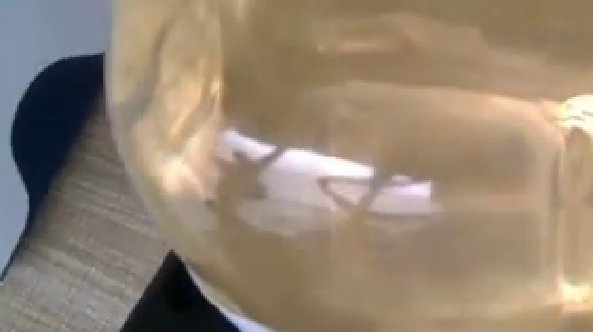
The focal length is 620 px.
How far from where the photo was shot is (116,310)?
0.21 m

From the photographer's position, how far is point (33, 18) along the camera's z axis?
186 millimetres

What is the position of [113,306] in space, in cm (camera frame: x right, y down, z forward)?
(-5.7, 4.5, 21.2)

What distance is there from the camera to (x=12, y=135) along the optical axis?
193mm

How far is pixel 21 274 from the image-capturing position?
0.22 m

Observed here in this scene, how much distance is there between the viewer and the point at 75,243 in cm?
22.2

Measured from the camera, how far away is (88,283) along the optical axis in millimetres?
216

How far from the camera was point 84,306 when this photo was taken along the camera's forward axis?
21.4 cm

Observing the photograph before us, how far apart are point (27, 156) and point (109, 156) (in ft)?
0.10

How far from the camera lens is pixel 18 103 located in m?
0.19

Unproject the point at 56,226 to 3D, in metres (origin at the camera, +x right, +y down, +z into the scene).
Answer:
(-0.079, 0.020, 0.224)

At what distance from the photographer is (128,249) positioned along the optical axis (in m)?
0.22

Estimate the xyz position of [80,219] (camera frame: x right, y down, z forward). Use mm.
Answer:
(-71, 18, 224)
